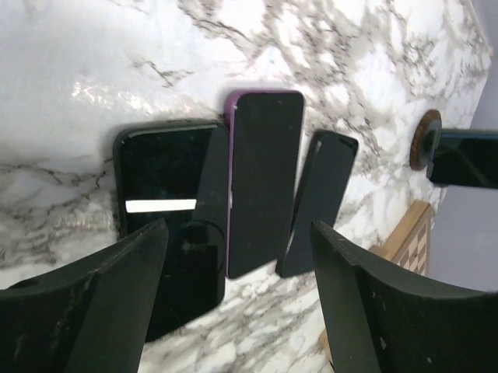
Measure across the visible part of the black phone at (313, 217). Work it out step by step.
Physical size ~ 14.4 cm
Opposite edges: (297, 274), (337, 134)
Size in the image = sqrt((337 - 297)**2 + (274 - 134)**2) = 146 px
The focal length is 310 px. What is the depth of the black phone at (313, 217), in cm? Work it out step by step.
Distance from the camera = focal length * physical size / size in the image = 310 * 14.4 / 146 = 30.6 cm
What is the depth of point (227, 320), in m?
0.266
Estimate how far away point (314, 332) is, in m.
0.399
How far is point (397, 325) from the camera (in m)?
0.062
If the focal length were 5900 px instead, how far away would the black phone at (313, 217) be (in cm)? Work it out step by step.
Distance from the camera = focal length * physical size / size in the image = 5900 * 14.4 / 146 = 581.9 cm
